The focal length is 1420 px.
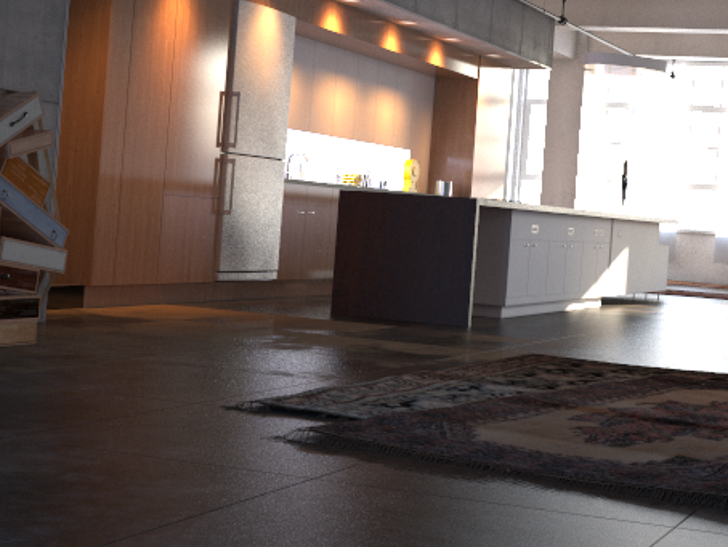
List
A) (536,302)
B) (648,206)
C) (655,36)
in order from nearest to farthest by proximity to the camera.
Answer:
(536,302) < (655,36) < (648,206)

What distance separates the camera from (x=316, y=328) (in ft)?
31.9

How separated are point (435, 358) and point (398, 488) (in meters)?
3.89

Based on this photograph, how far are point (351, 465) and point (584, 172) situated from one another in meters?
17.7

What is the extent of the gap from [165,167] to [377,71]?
4.86 m

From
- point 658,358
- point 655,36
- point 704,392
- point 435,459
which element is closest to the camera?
point 435,459

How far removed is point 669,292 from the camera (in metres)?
18.4

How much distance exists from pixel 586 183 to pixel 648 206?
2373mm

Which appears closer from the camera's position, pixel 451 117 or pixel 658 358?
pixel 658 358

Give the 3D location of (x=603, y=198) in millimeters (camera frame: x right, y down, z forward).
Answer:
(4147, -1301, 24334)

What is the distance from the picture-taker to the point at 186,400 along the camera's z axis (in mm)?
5867

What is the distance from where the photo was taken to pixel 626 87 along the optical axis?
24.1 meters

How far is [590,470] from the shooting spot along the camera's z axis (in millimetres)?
4524

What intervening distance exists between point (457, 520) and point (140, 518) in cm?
81

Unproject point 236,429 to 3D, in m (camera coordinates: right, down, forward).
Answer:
(-0.44, 0.55, 5.19)

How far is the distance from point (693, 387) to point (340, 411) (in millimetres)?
2294

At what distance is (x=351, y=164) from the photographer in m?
15.4

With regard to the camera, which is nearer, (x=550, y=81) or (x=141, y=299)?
(x=141, y=299)

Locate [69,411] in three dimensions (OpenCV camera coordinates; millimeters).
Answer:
(-1060, 499, 5414)

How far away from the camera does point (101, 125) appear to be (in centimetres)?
1015

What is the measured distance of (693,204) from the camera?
77.6ft

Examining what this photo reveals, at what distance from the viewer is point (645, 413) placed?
235 inches

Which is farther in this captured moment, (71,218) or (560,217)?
(560,217)
